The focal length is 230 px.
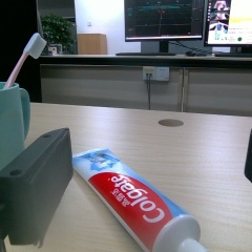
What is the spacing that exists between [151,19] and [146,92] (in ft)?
2.034

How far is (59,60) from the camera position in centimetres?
142.9

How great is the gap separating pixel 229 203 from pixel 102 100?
4.714 ft

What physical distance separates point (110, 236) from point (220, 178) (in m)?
0.139

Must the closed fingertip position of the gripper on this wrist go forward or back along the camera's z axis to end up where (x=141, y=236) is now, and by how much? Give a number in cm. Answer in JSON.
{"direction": "forward", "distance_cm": 3.3}

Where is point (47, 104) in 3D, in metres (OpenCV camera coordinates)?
(-0.205, -0.057, 0.611)

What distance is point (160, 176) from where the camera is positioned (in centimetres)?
25.3

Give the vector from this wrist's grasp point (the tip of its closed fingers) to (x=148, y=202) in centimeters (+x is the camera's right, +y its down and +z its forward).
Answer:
(0.0, 4.5, 4.6)

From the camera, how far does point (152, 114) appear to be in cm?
49.2

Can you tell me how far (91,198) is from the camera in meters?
0.219

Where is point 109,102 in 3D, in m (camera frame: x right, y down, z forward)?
(-0.110, -0.163, 1.582)

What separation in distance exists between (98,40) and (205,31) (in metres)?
1.263

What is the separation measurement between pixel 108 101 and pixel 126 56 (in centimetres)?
40.2

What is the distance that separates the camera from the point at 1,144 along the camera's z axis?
23.4cm

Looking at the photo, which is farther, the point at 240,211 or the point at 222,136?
the point at 222,136

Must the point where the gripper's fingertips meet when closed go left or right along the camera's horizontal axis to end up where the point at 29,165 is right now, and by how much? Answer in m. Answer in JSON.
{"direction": "left", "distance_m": 0.045}

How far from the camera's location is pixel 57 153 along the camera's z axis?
8.8cm

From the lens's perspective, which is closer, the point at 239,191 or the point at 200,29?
the point at 239,191

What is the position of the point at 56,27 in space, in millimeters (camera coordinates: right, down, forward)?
(-652, -922, 2170)

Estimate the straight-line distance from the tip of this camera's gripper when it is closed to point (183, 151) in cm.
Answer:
21.2

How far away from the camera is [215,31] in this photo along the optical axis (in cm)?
152.5

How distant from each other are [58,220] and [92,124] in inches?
10.23

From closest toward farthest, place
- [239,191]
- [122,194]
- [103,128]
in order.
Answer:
[122,194]
[239,191]
[103,128]

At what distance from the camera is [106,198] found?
0.629 ft

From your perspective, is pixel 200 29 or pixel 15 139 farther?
pixel 200 29

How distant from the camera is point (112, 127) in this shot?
1.373 ft

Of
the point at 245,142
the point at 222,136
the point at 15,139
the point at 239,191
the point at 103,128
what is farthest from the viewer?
the point at 103,128
